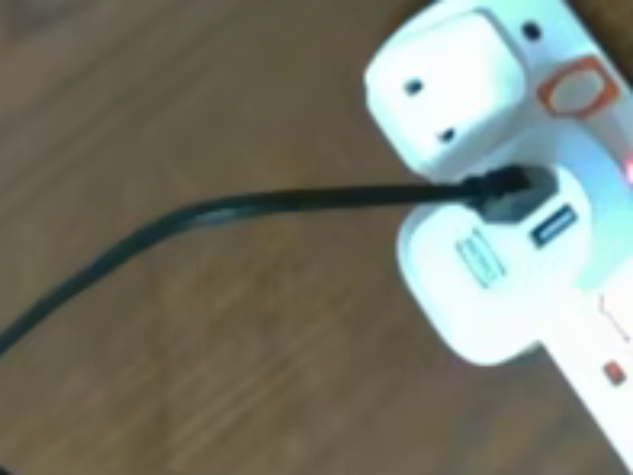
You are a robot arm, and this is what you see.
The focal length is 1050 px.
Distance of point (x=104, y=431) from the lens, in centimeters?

40.6 centimeters

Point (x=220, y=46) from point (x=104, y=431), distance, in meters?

0.146 meters

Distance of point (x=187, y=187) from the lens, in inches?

15.5 inches

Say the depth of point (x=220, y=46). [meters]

0.389 meters

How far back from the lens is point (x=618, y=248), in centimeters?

26.7 centimeters

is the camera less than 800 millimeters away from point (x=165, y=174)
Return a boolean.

true

